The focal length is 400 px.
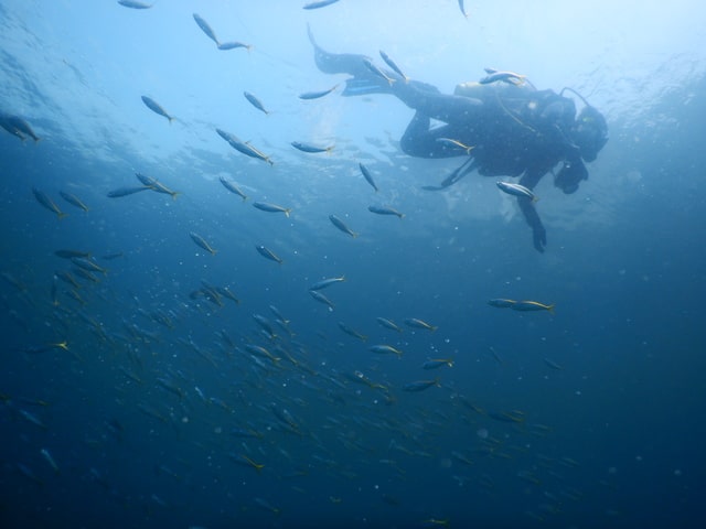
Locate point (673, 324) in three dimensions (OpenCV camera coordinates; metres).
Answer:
(16.54, 3.10, 20.89)

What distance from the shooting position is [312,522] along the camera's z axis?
38375 millimetres

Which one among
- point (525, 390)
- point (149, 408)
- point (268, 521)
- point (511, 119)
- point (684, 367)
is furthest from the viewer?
point (268, 521)

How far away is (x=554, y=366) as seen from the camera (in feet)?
37.2

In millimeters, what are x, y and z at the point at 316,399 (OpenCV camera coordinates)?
(-3076, 11247, 33688)

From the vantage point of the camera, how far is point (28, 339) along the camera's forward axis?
123 ft

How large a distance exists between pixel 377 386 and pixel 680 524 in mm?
53308

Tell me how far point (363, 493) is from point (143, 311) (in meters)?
36.9

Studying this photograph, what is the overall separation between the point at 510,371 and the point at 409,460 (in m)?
13.7

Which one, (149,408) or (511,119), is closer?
(511,119)

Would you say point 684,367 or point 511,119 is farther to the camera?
point 684,367

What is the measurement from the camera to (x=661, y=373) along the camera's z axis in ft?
80.1

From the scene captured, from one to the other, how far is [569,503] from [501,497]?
6.41 metres

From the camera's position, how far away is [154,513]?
29.4 meters

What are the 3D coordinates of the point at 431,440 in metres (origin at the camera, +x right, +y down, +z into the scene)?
(6.03, 13.46, 30.97)

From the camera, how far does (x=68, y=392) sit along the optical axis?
38094mm

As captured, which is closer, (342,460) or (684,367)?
(684,367)

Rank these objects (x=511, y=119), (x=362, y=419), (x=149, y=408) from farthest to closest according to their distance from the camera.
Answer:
(x=362, y=419) → (x=149, y=408) → (x=511, y=119)

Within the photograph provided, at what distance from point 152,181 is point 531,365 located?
24753mm

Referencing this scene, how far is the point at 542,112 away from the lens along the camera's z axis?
716 centimetres

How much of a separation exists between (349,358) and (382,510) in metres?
20.7

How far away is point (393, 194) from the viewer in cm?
1791

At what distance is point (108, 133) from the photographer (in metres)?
19.0
